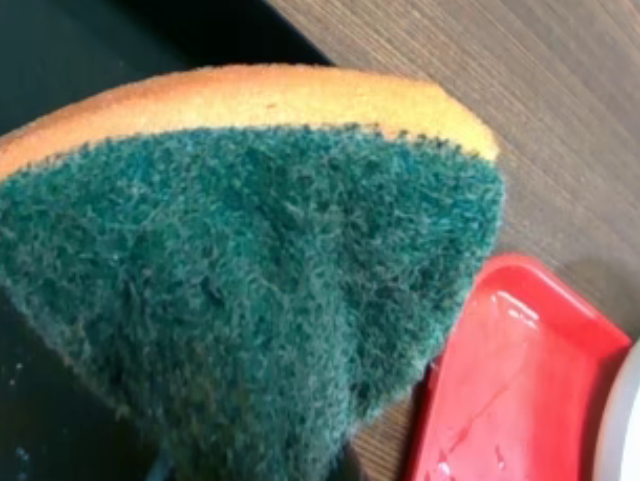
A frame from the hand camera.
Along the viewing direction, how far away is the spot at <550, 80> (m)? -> The spot at <550, 80> has a depth from the camera of 0.377 m.
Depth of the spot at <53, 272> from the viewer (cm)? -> The spot at <53, 272> lies at roughly 6.4 cm from the camera.
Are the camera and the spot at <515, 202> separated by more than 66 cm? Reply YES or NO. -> NO
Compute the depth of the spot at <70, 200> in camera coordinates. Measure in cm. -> Relative to the camera, the spot at <70, 200> sits at a depth of 6.1 cm.
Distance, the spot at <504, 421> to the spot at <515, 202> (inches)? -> The actual distance between the spot at <504, 421> and the spot at <515, 202> is close to 4.1 in.
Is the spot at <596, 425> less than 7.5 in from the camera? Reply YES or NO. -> NO
